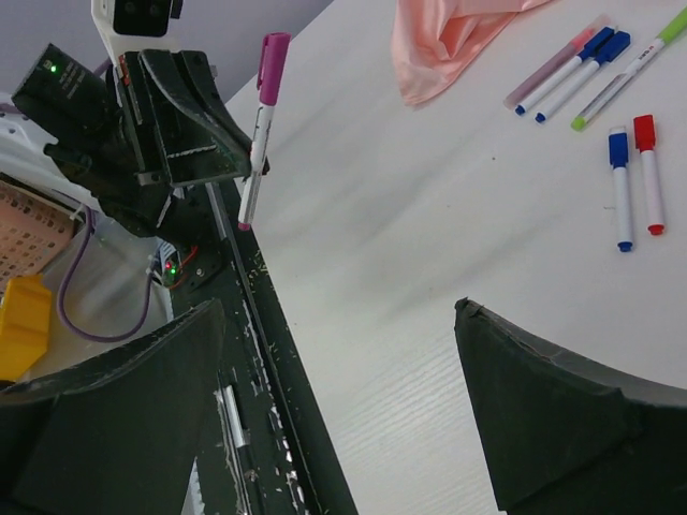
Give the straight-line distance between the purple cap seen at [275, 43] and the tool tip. About 16.4 centimetres.
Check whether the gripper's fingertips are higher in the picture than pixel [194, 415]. Yes.
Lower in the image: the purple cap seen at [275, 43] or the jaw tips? The jaw tips.
